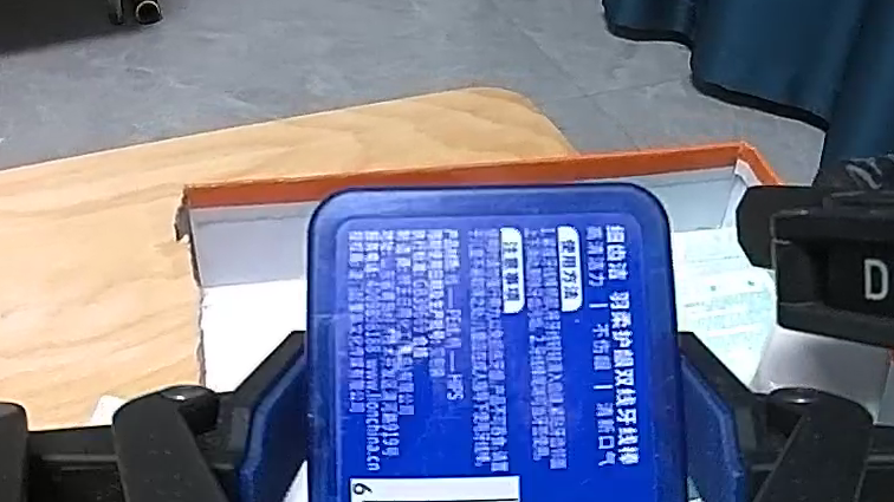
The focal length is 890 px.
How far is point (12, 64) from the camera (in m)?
1.11
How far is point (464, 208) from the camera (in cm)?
13.6
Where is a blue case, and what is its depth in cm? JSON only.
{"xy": [496, 424], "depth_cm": 12.4}
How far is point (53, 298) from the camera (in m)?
0.30
